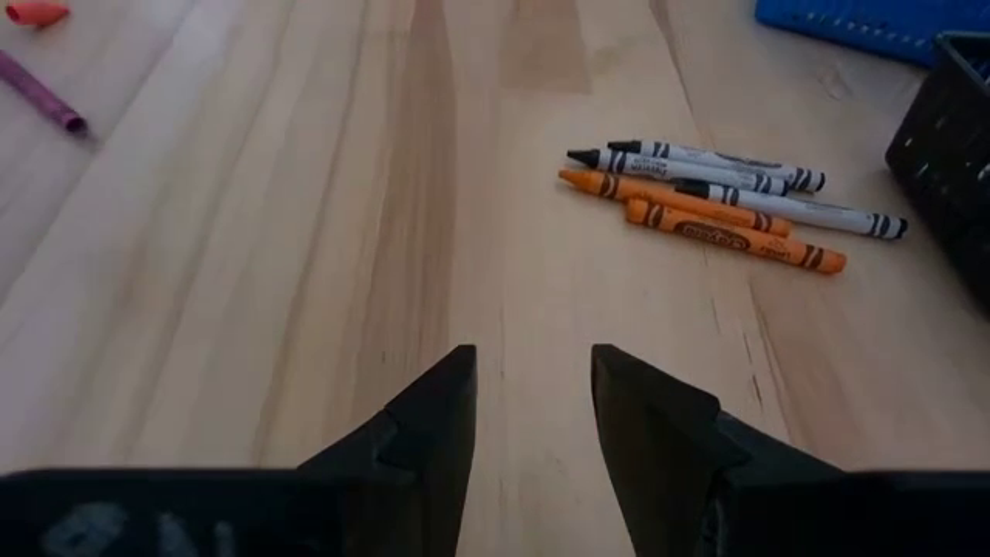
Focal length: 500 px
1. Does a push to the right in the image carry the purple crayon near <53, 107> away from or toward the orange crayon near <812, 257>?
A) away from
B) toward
B) toward
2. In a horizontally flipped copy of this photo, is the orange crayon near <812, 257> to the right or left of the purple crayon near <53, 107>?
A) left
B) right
A) left
